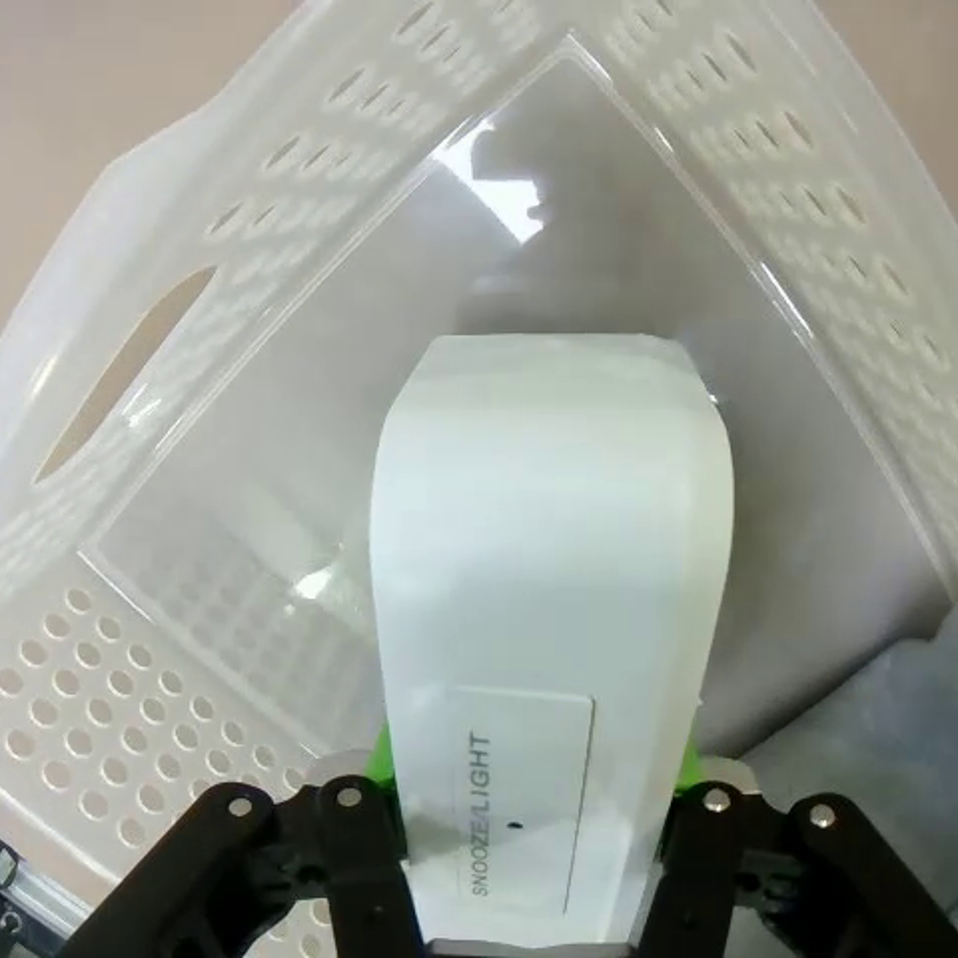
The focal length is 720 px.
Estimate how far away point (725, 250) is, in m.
0.14
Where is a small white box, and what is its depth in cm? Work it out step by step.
Pixel: (553, 597)
Edges: (380, 639), (711, 639)
Apparent size = 711 − 380 = 331 px
Real size ≈ 4.3 cm
Distance = focal length × real size ÷ apparent size = 720 × 4.3 ÷ 331 = 9.4 cm
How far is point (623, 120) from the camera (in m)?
0.13
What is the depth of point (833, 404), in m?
0.15
